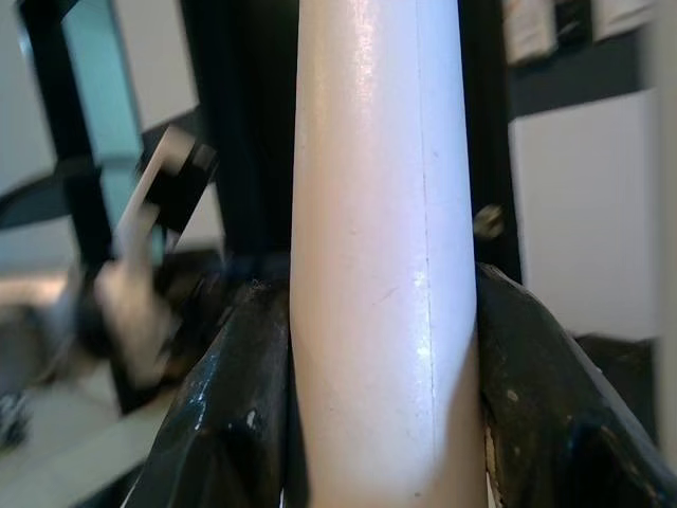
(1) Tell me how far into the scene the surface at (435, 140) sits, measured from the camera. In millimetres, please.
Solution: 71 mm
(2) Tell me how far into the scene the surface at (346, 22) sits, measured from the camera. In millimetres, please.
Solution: 72 mm
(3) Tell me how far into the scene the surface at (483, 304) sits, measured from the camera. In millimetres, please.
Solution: 73 mm
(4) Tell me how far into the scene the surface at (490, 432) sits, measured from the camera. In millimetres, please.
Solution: 68 mm
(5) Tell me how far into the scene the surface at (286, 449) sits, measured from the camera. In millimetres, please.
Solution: 70 mm
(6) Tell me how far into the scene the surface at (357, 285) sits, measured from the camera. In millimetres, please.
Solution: 67 mm
